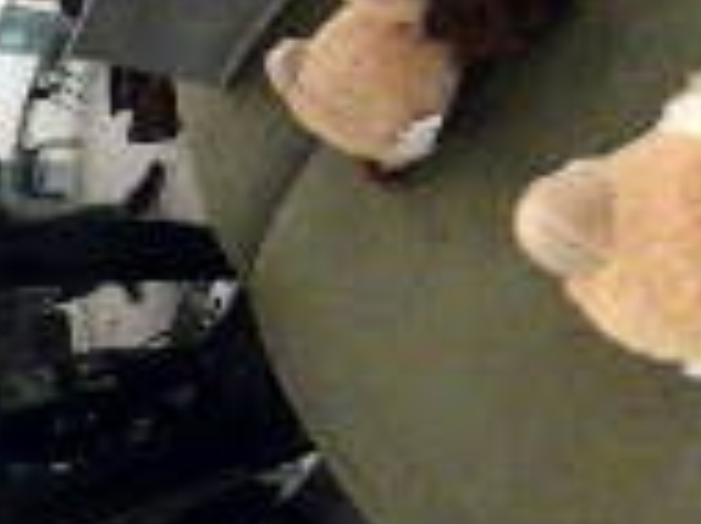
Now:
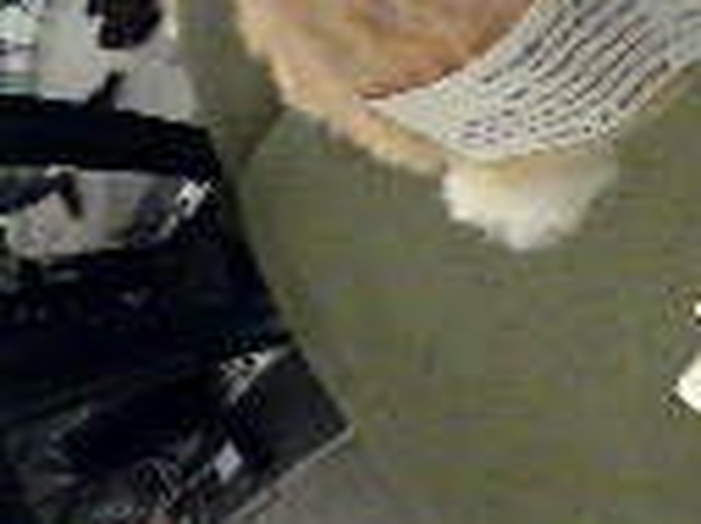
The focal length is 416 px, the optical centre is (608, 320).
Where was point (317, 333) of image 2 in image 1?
[348, 462]
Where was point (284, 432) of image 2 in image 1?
out of view
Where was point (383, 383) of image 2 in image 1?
[410, 513]
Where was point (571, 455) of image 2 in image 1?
out of view
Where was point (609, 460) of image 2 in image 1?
out of view
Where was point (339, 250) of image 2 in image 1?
[343, 366]
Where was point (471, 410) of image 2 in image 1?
out of view
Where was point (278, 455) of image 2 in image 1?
out of view
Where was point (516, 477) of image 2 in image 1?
out of view
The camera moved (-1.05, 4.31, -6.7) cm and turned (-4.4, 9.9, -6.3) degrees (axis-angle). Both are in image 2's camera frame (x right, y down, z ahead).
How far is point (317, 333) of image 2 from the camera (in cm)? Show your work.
Same point in image 1: (348, 462)
Lens distortion: too large to triangulate
Estimated depth ≈ 29.7 cm
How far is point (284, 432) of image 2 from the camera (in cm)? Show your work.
Same point in image 1: out of view, so can't triangulate
Estimated depth ≈ 44.4 cm
